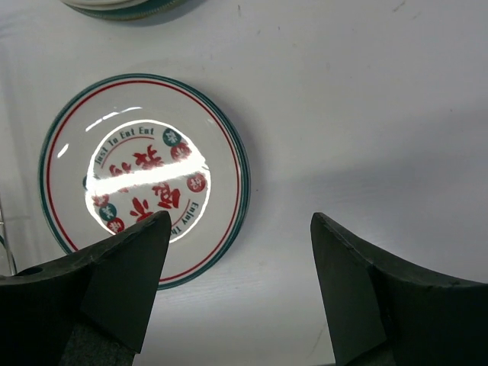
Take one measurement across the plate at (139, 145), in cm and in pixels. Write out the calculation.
Real span ≈ 20.1 cm
Edges: (46, 137), (245, 214)
Span in the image = √((245 - 46)² + (214 - 137)²) = 213 px
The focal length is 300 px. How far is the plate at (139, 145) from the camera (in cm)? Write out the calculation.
Distance from the camera = focal length × real span / span in the image = 300 × 20.1 / 213 = 28.3 cm
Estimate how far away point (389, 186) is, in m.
0.283
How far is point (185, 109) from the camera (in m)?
0.280
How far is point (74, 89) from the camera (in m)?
0.312
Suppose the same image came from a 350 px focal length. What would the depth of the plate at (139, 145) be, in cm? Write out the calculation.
Distance from the camera = focal length × real span / span in the image = 350 × 20.1 / 213 = 33.0 cm
